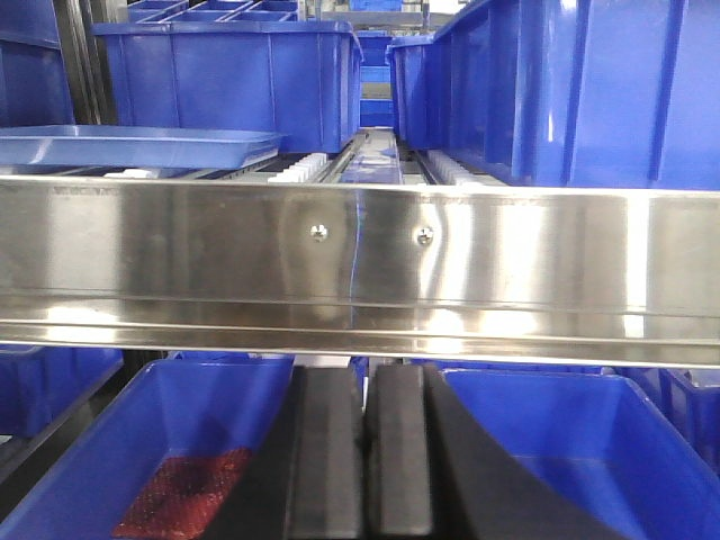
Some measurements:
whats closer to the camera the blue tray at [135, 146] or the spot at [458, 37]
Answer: The blue tray at [135, 146] is nearer.
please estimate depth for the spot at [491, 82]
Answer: Approximately 20.2 inches.
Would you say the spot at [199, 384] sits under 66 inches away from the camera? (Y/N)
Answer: Y.
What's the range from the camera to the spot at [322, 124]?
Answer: Maybe 30.7 inches.
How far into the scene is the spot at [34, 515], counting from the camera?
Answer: I'd estimate 23.1 inches.
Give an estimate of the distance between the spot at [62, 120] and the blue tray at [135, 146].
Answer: It's about 23.6 inches.
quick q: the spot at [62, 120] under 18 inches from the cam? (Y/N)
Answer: N.
